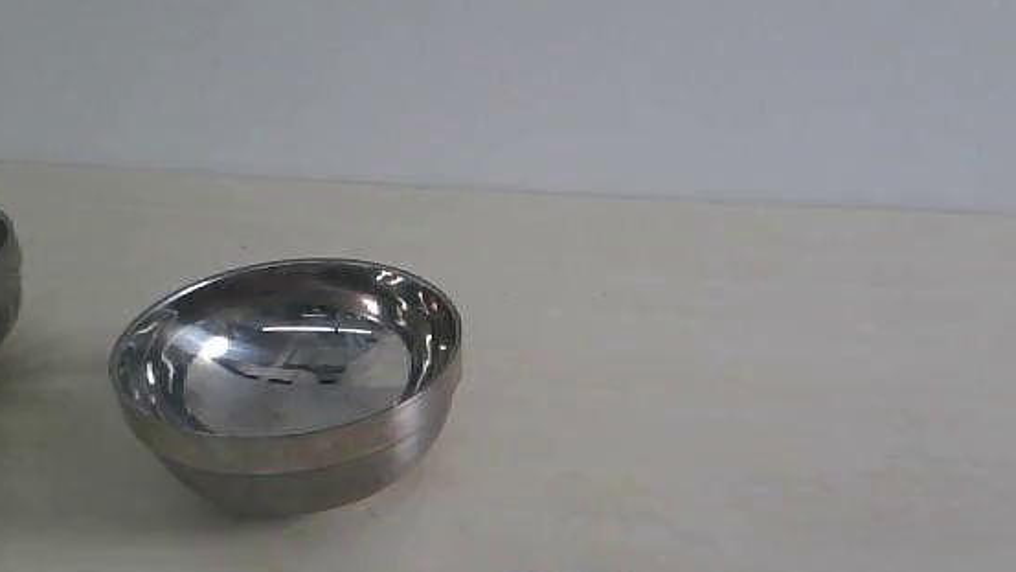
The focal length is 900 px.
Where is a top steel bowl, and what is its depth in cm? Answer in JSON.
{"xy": [289, 383], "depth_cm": 43.3}
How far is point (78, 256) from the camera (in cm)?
55.6
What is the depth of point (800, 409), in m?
0.445
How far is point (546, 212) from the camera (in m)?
0.630
